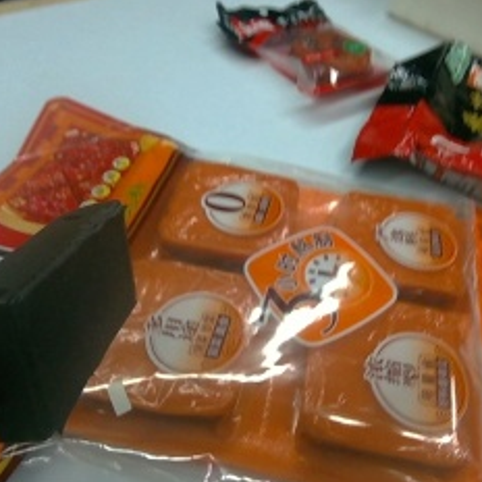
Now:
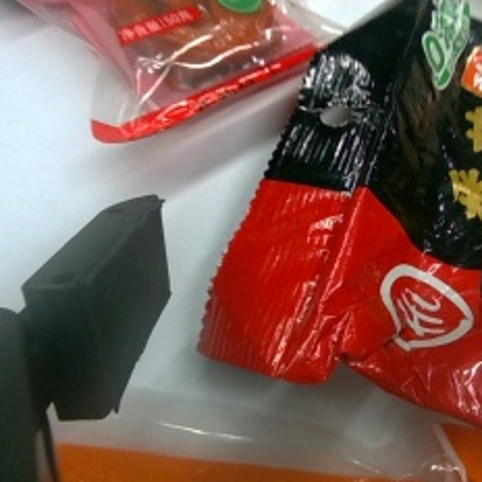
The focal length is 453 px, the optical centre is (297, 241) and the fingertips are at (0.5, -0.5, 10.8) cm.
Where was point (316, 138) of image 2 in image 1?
[398, 92]
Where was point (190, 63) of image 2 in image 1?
[335, 72]
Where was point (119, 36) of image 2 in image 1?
[304, 61]
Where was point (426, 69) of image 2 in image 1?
[449, 72]
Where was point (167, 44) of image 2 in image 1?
[325, 64]
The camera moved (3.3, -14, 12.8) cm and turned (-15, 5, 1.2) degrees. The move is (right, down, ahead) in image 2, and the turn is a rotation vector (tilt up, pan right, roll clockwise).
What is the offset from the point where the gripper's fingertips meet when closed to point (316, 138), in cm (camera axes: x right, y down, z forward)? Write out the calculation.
In image 1: (398, 92)
Lens distortion: small
Without the rotation = (398, 92) rotated by (15, -5, -1.2) degrees = (363, -54)
Parallax in y = -54 - 138 = -192 px
Pixels from centre = -54 - 241 = -295 px
Depth = (focal length * move down - pixels from centre * move ahead) / parallax = (453 * (-14) - (-295) * 12.8) / (-192) = (-6342 - (-3776)) / (-192) = -2566 / (-192) = 13.4 cm
Right of the camera = (x - centre x) * depth / focal length = (316 - 297) * 13.4 / 453 = 0.6 cm
Down from the camera = (y - centre y) * depth / focal length = (138 - 241) * 13.4 / 453 = -3.0 cm
Offset = (right, down, depth) - fingertips = (0.6, -3.0, 13.4) - (0.5, -0.5, 10.8) = (0.1, -2.5, 2.6) cm
Is that point where the fingertips would close? no
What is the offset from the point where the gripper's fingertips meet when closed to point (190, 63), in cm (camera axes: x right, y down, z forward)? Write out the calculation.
In image 1: (335, 72)
Lens distortion: small
Without the rotation = (335, 72) rotated by (15, -5, -1.2) degrees = (292, -81)
Parallax in y = -81 - 63 = -144 px
Pixels from centre = -81 - 241 = -322 px
Depth = (focal length * move down - pixels from centre * move ahead) / parallax = (453 * (-14) - (-322) * 12.8) / (-144) = (-6342 - (-4121.6)) / (-144) = -2220.4 / (-144) = 15.4 cm
Right of the camera = (x - centre x) * depth / focal length = (190 - 297) * 15.4 / 453 = -3.6 cm
Down from the camera = (y - centre y) * depth / focal length = (63 - 241) * 15.4 / 453 = -6.1 cm
Offset = (right, down, depth) - fingertips = (-3.6, -6.1, 15.4) - (0.5, -0.5, 10.8) = (-4.1, -5.6, 4.6) cm
Is that point where the fingertips would close? no
